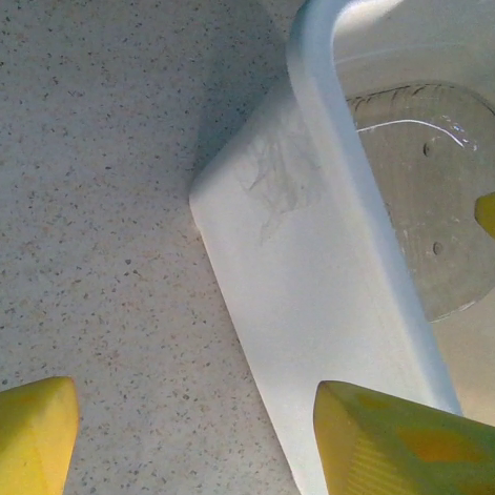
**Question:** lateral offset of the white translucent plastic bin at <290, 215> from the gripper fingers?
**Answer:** 4.7 centimetres right.

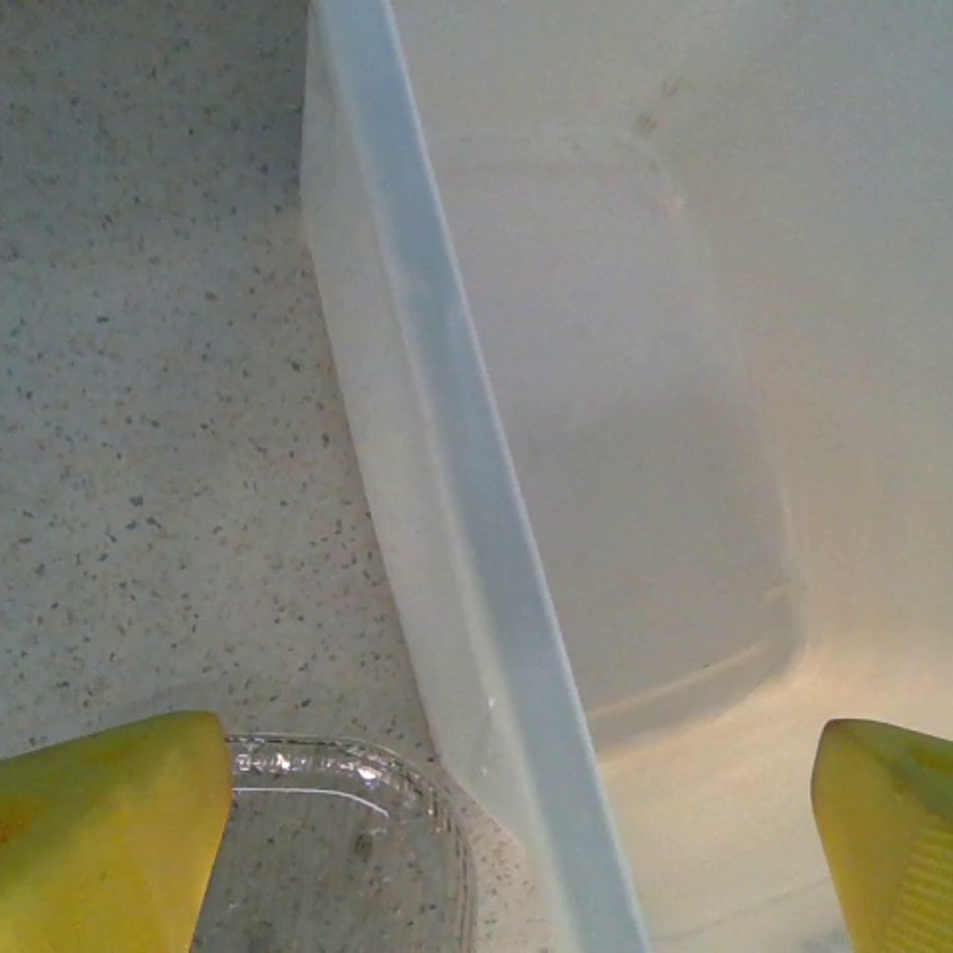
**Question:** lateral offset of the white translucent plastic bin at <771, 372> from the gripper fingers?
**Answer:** 11.3 centimetres right.

